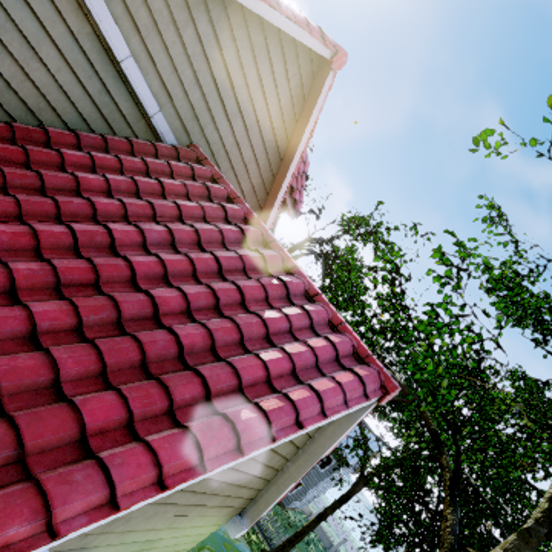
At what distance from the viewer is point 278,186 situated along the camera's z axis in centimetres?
1060

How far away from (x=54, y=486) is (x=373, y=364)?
421cm

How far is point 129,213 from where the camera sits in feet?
20.4

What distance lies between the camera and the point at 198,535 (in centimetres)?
797

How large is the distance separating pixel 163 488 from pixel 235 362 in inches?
63.4

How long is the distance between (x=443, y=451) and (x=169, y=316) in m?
6.55

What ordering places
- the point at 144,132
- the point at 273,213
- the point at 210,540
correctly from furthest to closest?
the point at 210,540, the point at 273,213, the point at 144,132

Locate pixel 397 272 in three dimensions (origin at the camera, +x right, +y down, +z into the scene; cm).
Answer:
(186, -3, 774)

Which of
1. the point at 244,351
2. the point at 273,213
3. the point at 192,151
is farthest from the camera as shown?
the point at 273,213

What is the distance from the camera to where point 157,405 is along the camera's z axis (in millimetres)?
4237

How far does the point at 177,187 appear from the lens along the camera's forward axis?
7238 millimetres

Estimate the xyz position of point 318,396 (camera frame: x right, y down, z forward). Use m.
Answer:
(0.45, 1.35, 5.35)

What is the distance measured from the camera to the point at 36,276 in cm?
467

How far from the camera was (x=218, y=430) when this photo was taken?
4325 mm

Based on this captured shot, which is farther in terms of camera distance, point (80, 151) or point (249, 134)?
point (249, 134)

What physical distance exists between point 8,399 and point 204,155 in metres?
5.71

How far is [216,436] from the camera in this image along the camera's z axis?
4.28 meters

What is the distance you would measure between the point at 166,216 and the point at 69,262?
1.87 meters

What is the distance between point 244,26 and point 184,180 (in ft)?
7.83

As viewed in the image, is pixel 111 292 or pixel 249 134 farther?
pixel 249 134

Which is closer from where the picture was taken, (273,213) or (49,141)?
(49,141)

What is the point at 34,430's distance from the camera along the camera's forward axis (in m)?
3.50

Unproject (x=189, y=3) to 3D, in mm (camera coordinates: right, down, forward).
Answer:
(-1180, -3582, 6905)
